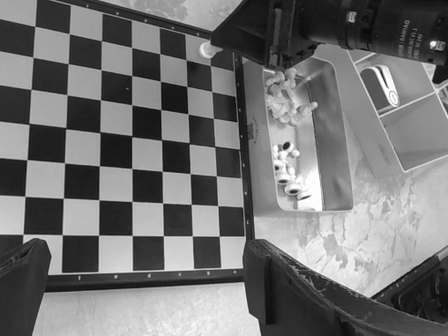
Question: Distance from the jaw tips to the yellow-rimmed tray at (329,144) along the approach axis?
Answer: Looks like 278 millimeters.

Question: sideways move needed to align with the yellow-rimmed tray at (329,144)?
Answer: Estimate: 209 millimeters to the right.

